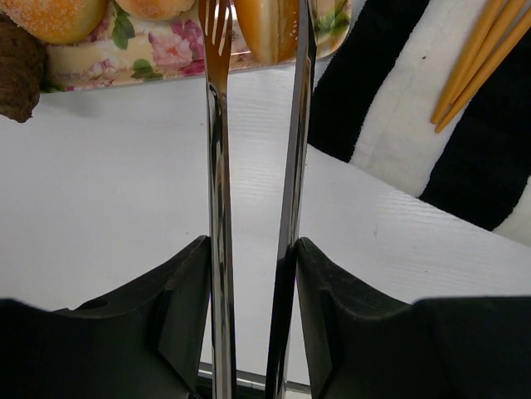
From the hand's current position, the floral tray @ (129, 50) is to the left.
To be in line with the round bun @ (56, 21), the fingertips should slide 5.4 in left.
For the fingertips to be even with the round bun @ (56, 21), the arm must advance 6.0 in.
Along where the gripper points, the separation between its tips and the floral tray is 6.6 in.
